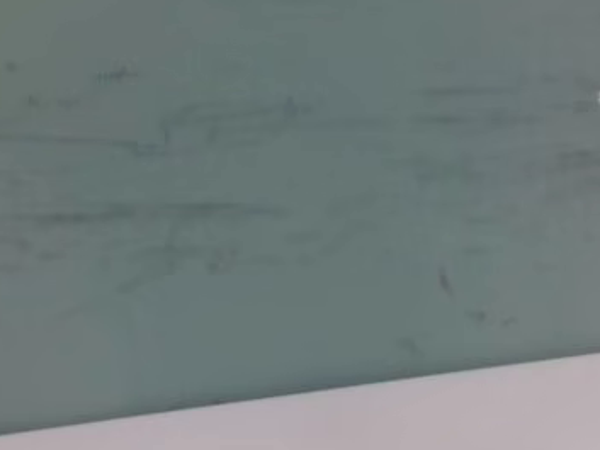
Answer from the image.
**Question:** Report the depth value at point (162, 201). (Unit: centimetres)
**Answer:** About 47.2 centimetres from the camera.

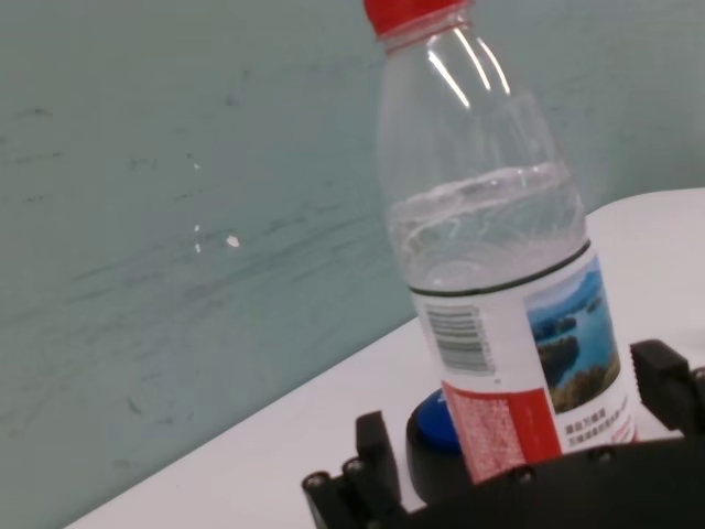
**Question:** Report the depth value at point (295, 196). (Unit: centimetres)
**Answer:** About 50.7 centimetres from the camera.

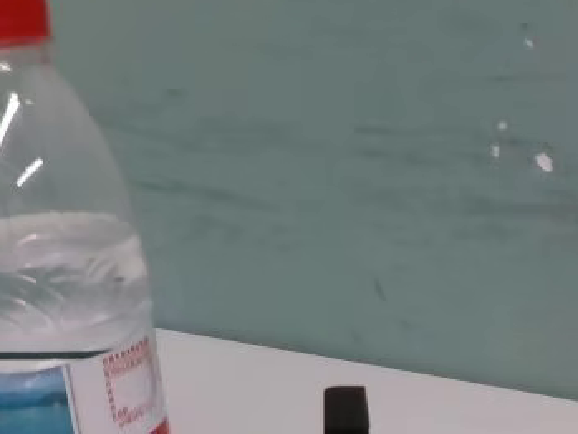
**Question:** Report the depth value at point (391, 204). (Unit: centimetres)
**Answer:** About 56.0 centimetres from the camera.

